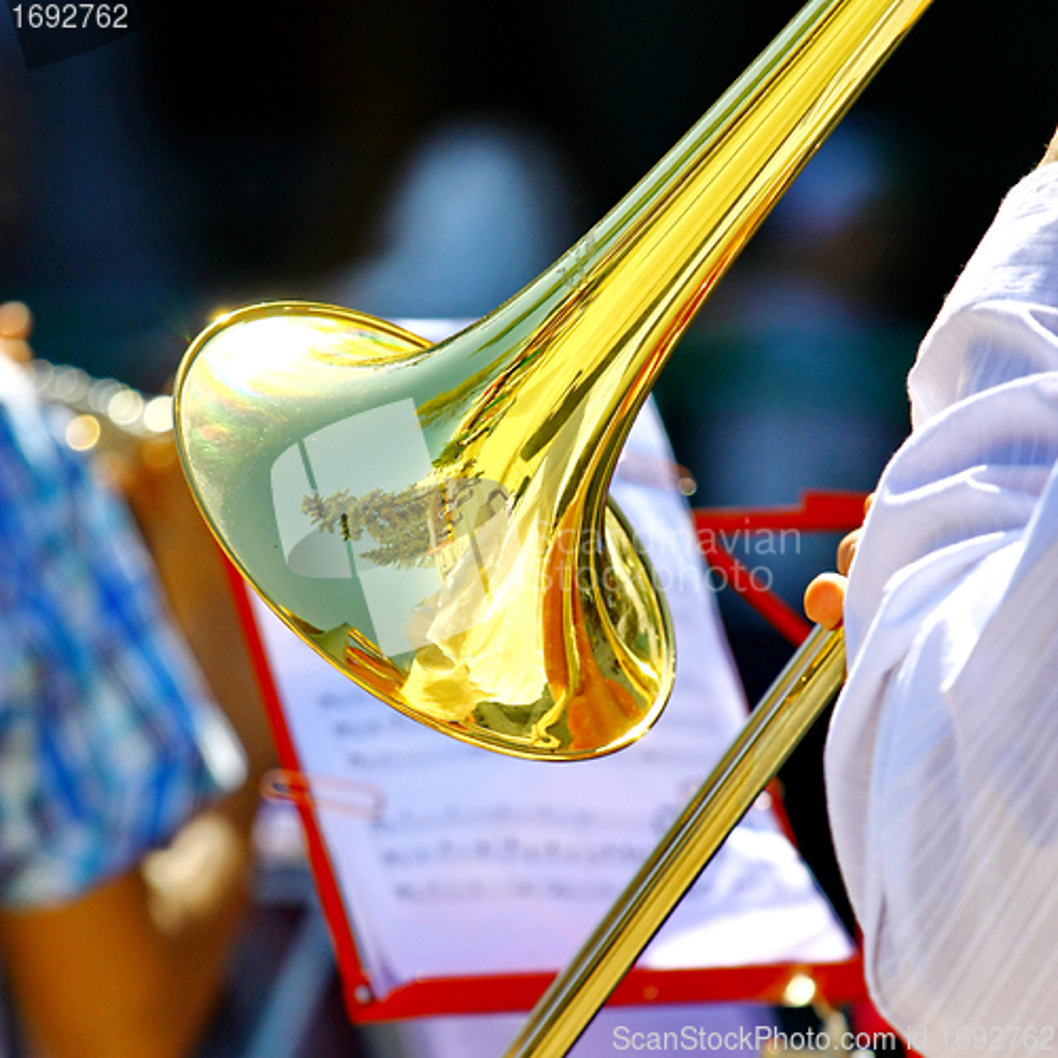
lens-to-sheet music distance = 0.791 meters
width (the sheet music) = 0.205 meters
